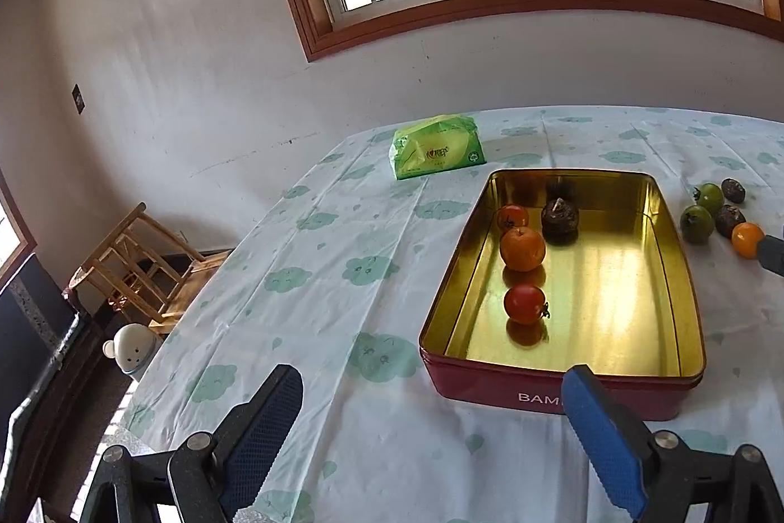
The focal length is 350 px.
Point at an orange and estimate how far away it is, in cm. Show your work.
Position in the image: (522, 247)
Edge pixels: (499, 249), (545, 249)
Span in pixels = 545 − 499 = 46 px
Actual span ≈ 4.0 cm
Distance = focal length × actual span ÷ span in pixels = 350 × 4.0 ÷ 46 = 30.4 cm
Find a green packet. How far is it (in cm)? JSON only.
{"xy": [438, 143], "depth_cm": 47.3}
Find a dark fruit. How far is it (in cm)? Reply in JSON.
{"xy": [722, 224], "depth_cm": 26.3}
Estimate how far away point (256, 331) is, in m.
0.323
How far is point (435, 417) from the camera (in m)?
0.217
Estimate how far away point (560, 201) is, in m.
0.318
